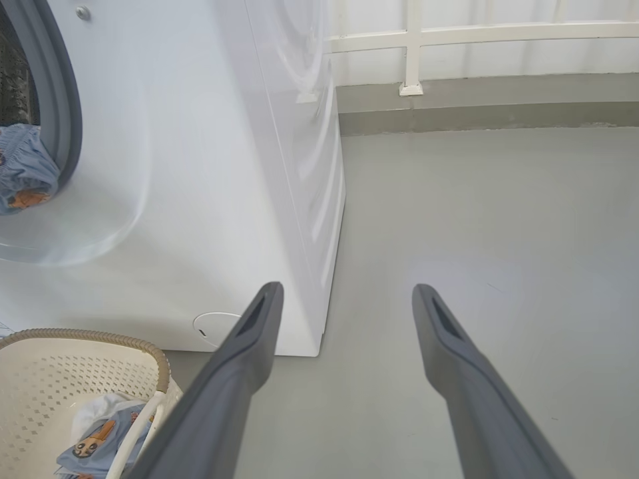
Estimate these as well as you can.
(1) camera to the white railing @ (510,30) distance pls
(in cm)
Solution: 79.2
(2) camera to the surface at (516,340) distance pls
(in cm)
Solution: 44.8
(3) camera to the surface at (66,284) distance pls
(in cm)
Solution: 40.6
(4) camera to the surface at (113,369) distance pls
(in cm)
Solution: 43.2
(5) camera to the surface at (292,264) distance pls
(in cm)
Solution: 33.1
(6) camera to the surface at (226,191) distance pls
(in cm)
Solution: 27.0
